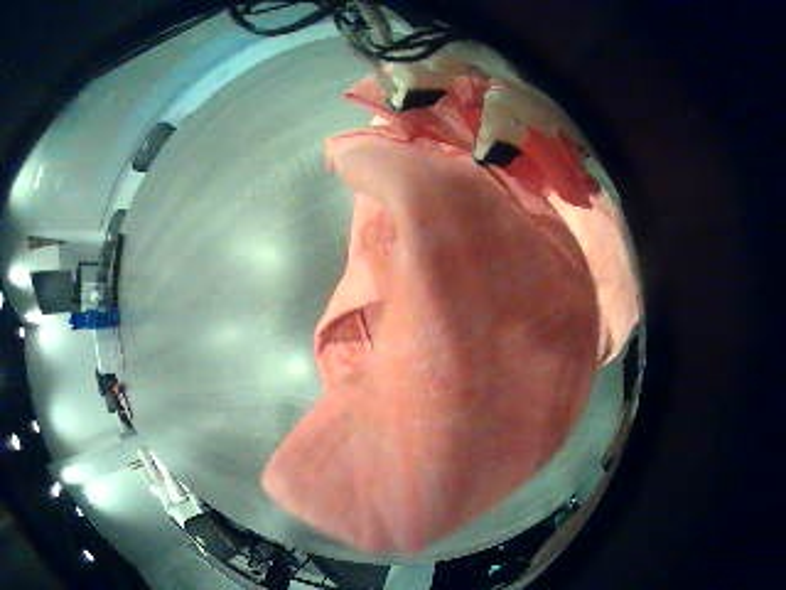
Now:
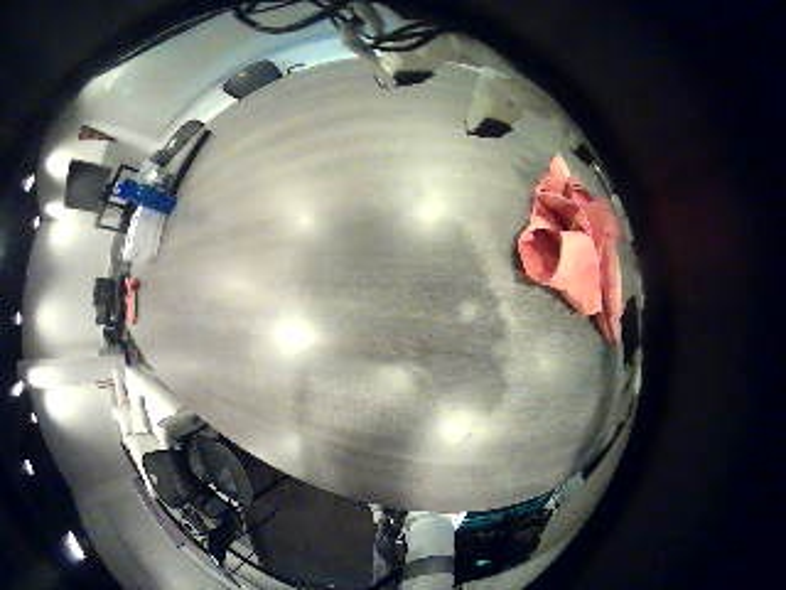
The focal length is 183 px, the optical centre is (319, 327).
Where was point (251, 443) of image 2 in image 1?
[228, 513]
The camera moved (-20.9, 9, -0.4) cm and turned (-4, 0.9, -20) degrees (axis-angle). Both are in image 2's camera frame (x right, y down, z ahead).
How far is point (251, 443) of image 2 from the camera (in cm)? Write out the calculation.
Match in image 1: (228, 513)
Lens distortion: too large to triangulate
Estimated depth ≈ 28.3 cm
